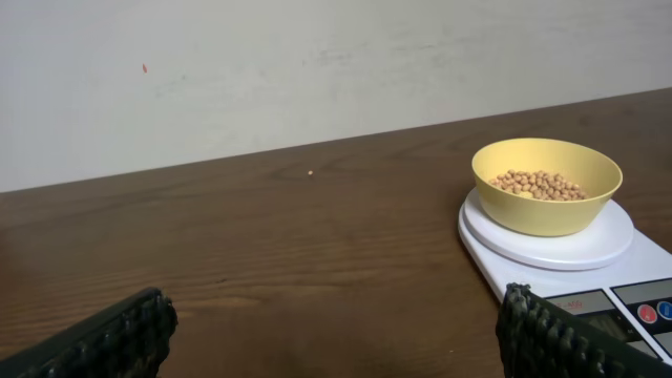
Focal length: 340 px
### What's the range from the camera to the wall at (315, 74) (mm)?
558

### Estimate how far from the lens the scale at (588, 263) is. I need it in mm.
274

### How far away does the surface at (431, 68) sit from the point where this was shot (mm)?
585

### distance the scale at (588, 263) and the surface at (127, 331)
I need it in mm.
320

### Please compute the straight-line distance between the wall at (315, 74) and the surface at (499, 297). I need it in mm.
430

### Distance from the surface at (333, 239) to the surface at (645, 230) (mm)?
318

